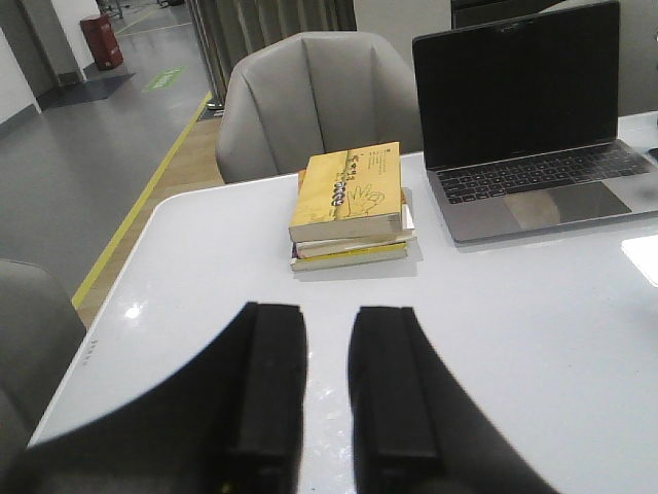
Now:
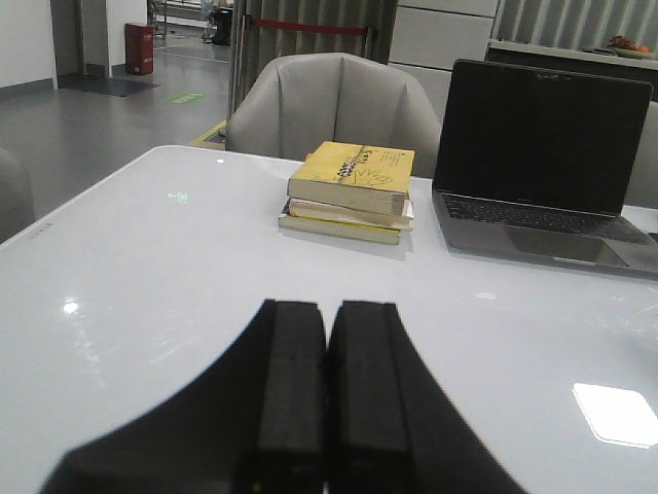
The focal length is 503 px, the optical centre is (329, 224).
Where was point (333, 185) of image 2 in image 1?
[331, 223]
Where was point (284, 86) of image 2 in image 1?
[255, 90]
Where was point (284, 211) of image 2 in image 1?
[293, 255]
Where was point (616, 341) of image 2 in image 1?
[628, 313]
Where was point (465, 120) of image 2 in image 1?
[439, 96]
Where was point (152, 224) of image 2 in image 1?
[182, 309]
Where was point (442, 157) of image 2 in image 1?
[426, 134]
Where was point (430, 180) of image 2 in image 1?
[421, 154]
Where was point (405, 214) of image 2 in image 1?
[406, 227]
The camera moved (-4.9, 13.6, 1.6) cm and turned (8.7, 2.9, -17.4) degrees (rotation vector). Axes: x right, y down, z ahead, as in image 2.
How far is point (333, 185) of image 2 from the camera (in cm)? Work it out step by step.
Match in image 1: (331, 223)
Lens distortion: small
With the camera's turn undone = (331, 223) rotated by (-8.7, -2.9, 17.4) degrees = (294, 296)
Parallax in y = 296 − 185 = 111 px
Pixels from centre = 296 − 224 = 72 px
Depth = (focal length × move down − pixels from centre × move ahead) / parallax = (503 × 13.6 − 72 × 1.6) / 111 = (6840.8 − 115.2) / 111 = 6725.6 / 111 = 60.6 cm
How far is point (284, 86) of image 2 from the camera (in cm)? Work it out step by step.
Match in image 1: (255, 90)
Lens distortion: small
With the camera's turn undone = (255, 90) rotated by (-8.7, -2.9, 17.4) degrees = (263, 148)
Parallax in y = 148 − 86 = 62 px
Pixels from centre = 148 − 224 = -76 px
Depth = (focal length × move down − pixels from centre × move ahead) / parallax = (503 × 13.6 − (-76) × 1.6) / 62 = (6840.8 − (-121.6)) / 62 = 6962.4 / 62 = 112.3 cm
